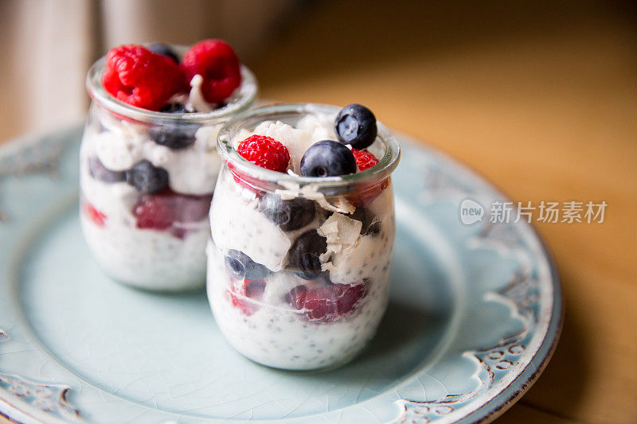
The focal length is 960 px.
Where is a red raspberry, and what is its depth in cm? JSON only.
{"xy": [141, 76], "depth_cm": 35.0}
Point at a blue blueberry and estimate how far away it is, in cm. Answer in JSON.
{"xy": [327, 160], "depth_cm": 31.4}
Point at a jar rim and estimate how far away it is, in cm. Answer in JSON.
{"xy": [302, 180], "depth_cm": 31.2}
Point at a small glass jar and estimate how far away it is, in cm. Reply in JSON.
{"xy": [300, 249], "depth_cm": 31.6}
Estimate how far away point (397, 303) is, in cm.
39.5
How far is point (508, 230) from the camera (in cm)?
42.5
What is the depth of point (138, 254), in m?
0.38
